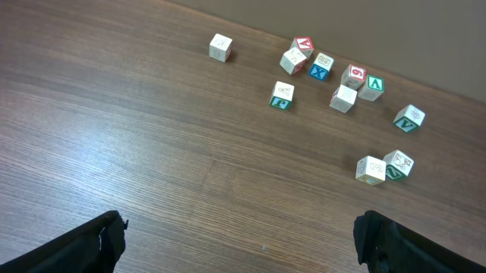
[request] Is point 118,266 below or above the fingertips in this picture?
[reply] below
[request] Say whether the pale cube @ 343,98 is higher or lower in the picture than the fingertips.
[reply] higher
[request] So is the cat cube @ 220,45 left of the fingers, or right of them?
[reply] left
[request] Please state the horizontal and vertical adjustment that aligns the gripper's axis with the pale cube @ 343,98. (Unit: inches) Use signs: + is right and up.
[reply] (6, -2)
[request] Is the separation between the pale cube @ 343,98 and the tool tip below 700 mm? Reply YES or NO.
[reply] YES
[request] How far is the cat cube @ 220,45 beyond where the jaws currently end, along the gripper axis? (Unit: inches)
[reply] 15
